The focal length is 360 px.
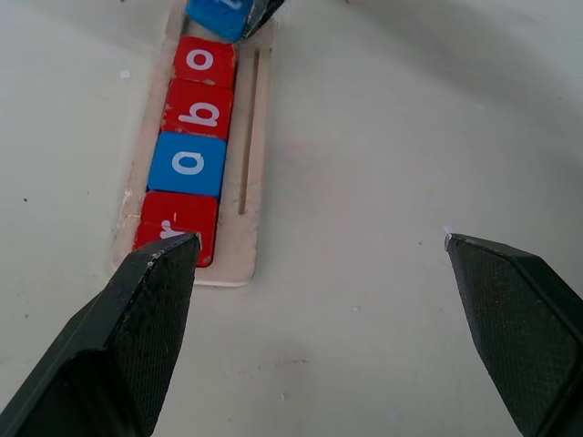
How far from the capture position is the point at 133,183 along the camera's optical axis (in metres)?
0.157

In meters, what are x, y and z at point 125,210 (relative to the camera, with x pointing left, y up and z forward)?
(0.069, 0.004, 0.150)

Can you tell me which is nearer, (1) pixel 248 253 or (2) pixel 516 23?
(1) pixel 248 253

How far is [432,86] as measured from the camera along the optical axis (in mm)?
216

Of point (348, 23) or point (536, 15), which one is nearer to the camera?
point (348, 23)

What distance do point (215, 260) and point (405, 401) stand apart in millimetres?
95

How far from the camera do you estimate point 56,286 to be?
0.466 ft

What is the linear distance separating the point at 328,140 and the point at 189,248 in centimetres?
12.0

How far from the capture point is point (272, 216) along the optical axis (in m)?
0.170

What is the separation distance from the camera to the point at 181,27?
0.197 meters

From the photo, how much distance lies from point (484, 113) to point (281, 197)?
13.9 centimetres

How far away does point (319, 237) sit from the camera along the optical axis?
0.554 ft

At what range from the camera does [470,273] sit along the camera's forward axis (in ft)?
0.292

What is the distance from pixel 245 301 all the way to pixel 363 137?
108mm

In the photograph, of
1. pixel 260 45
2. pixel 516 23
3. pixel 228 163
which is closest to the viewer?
pixel 228 163

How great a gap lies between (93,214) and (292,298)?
0.095 meters

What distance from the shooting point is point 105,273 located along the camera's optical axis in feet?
0.484

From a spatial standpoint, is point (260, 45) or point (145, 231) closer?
point (145, 231)

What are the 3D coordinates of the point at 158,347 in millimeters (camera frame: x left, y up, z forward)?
(27, -26, 72)

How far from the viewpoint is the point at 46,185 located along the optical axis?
0.159 m

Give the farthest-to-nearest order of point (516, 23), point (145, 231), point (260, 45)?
point (516, 23) > point (260, 45) > point (145, 231)

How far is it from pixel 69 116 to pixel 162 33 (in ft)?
0.243

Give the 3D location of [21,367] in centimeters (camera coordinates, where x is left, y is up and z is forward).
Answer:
(9.7, -5.4, 12.8)
